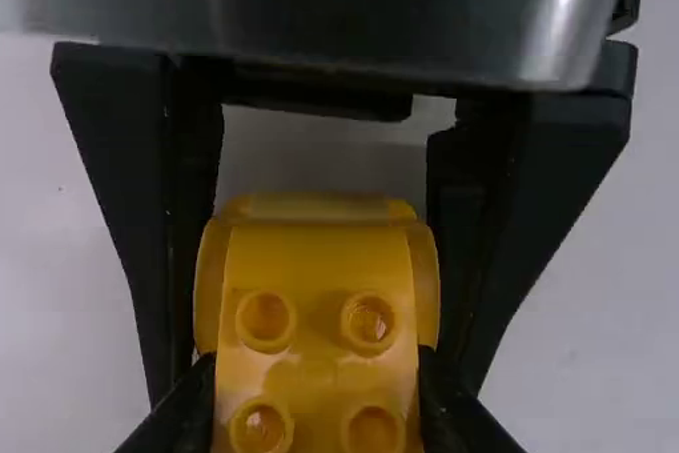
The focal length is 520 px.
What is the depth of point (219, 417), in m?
0.08
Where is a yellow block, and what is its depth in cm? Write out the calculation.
Pixel: (317, 300)
Endpoints: (200, 349), (417, 349)
Apparent size = 417 - 200 = 217 px
Actual size ~ 3.8 cm
Distance = focal length * actual size / apparent size = 520 * 3.8 / 217 = 9.1 cm
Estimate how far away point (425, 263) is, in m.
0.09
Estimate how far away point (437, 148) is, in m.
0.12
